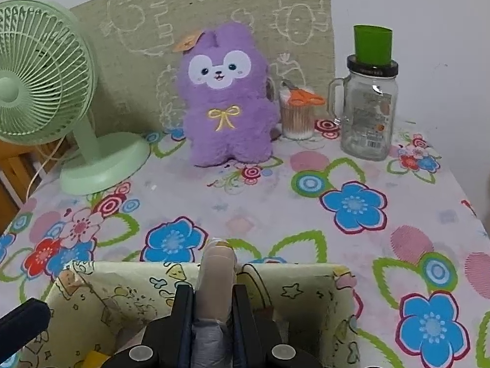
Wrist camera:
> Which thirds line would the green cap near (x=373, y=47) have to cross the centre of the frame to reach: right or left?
Left
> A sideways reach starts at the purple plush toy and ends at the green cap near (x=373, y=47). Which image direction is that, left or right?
Right
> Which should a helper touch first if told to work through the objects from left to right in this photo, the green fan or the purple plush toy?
The green fan
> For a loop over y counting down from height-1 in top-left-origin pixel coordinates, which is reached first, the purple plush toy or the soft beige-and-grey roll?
The soft beige-and-grey roll
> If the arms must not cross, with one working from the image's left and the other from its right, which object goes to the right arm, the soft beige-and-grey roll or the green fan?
The soft beige-and-grey roll
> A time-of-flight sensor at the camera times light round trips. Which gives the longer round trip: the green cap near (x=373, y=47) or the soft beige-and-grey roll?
The green cap
